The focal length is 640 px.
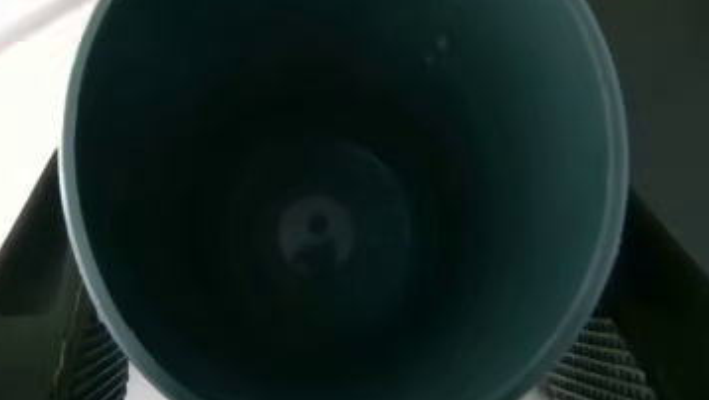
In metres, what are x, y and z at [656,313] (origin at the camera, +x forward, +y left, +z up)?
(0.088, -0.037, -0.014)

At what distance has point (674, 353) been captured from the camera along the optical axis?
0.084 metres

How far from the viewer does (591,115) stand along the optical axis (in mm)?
82

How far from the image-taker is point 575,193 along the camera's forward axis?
0.282 ft

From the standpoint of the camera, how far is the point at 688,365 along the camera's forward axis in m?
0.082

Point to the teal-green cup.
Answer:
(345, 86)

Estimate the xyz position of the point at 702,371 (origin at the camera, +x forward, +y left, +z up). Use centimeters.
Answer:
(8.2, -3.9, -1.9)

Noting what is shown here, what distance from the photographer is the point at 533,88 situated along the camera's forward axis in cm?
9.4

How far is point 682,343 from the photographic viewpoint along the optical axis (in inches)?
3.33

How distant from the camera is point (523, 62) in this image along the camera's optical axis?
3.67 inches

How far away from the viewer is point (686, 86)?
265 millimetres
